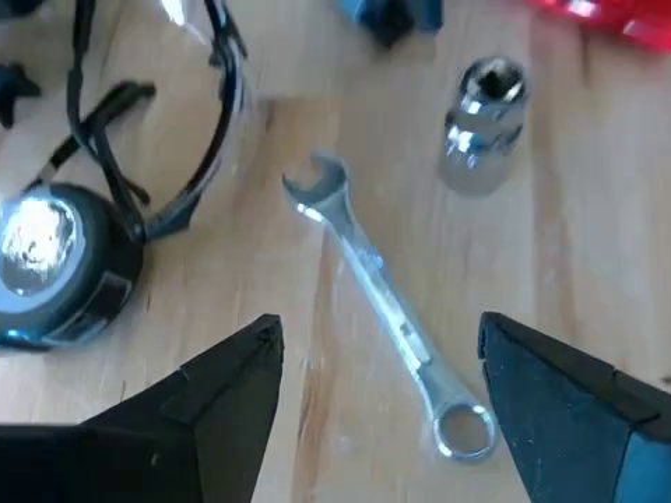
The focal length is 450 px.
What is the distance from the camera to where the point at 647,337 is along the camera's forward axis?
164 millimetres

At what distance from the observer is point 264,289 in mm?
191

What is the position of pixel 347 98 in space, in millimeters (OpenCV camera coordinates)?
(6, -73, 217)

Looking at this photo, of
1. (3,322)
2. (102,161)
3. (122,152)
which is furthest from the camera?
(122,152)

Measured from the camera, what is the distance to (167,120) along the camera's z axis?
228 mm

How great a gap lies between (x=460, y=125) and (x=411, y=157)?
5.0cm

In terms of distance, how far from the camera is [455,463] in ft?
0.524

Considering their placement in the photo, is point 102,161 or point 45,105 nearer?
point 102,161

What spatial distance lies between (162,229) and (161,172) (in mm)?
57

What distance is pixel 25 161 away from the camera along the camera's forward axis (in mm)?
232

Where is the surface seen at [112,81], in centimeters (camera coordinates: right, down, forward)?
(-11.8, -9.0, 24.1)

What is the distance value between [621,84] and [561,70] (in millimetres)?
27

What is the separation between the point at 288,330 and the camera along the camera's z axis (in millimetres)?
184

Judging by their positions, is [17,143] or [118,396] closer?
[118,396]

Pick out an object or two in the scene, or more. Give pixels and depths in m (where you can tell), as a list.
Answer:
- shiny metal socket [482, 123]: 0.146 m
- slanting wrench [382, 306]: 0.179 m
- black cable [229, 115]
- round tape measure [44, 270]: 0.171 m

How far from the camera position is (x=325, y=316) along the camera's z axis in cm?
18.4

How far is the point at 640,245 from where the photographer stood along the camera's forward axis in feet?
0.574

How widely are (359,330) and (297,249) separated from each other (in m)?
0.044
